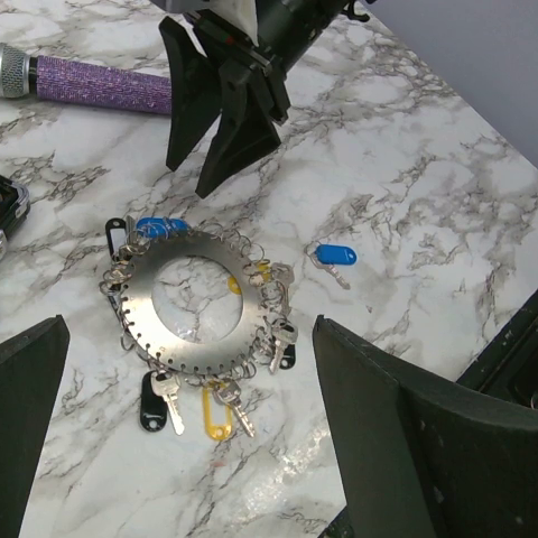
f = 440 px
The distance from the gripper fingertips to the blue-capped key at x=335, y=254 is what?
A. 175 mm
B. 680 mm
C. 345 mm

C

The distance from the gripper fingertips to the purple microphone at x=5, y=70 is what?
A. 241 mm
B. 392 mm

B

